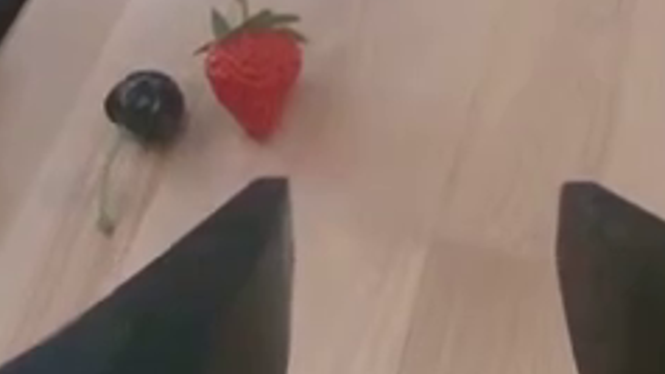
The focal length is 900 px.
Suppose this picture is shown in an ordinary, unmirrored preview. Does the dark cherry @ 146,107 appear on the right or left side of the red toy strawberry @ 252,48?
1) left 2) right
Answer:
1
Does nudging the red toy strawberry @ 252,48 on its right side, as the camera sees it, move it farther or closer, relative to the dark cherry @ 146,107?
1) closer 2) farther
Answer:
1
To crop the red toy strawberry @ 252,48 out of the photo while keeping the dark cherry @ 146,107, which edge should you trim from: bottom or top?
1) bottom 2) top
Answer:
2
